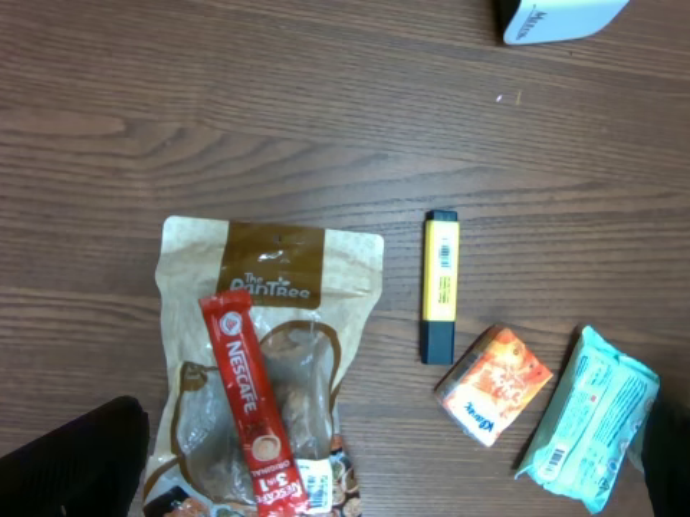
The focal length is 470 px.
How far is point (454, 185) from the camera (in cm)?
36.7
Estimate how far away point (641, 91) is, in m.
0.40
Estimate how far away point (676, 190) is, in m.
0.40
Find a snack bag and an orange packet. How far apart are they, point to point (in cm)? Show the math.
Snack bag: at (607, 389), depth ≈ 36.1 cm
Orange packet: at (498, 375), depth ≈ 34.5 cm
Offset across the image ≈ 9.0 cm
Depth offset = 36.1 - 34.5 = 1.6 cm
Total distance = √(offset across the image² + depth offset²) = √(9.0² + 1.6²) = 9.1 cm
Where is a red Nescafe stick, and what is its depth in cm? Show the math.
Position in the image: (226, 302)
Edges: (233, 411), (274, 399)
Size in pixels = √((274 - 233)² + (411 - 399)²) = 43 px
Physical size ≈ 2.8 cm
Distance from the camera = focal length · physical size / size in pixels = 470 · 2.8 / 43 = 30.6 cm
